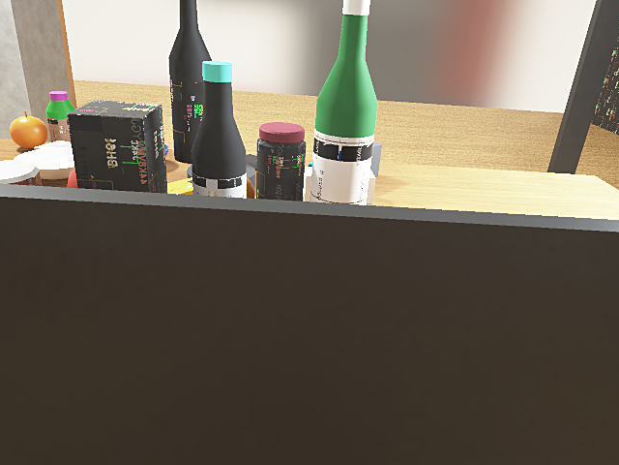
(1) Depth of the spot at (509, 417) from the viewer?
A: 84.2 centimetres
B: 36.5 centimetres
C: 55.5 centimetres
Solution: B
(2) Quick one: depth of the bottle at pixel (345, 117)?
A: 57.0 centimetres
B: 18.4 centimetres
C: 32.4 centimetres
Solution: A
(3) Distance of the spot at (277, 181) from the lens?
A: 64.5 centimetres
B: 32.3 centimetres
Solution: A
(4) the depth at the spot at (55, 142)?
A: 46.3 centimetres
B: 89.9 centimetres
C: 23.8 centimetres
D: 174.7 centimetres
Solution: B
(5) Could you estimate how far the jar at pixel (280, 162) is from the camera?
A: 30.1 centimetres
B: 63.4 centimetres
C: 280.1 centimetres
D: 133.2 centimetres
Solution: B
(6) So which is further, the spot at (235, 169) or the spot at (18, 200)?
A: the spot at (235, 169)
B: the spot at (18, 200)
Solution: A
